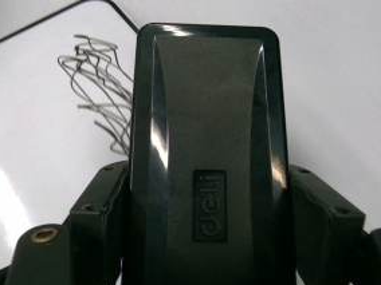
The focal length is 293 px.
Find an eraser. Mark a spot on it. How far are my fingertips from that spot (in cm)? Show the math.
Where the fingertips would meet: pixel (195, 177), depth ~ 11.2 cm
Eraser: pixel (208, 166), depth ~ 7.7 cm
Forward = object depth - fingertip depth = 7.7 - 11.2 = -3.5 cm
Right of the fingertips ~ 0.1 cm
Down from the fingertips ~ -0.5 cm
Total distance = sqrt(forward**2 + right**2 + down**2) = sqrt((-3.5)**2 + 0.1**2 + (-0.5)**2) = 3.5 cm
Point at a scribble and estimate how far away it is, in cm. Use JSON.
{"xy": [102, 86], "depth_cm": 18.4}
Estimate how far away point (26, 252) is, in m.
0.054
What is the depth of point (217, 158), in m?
0.077
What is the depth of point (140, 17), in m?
0.211
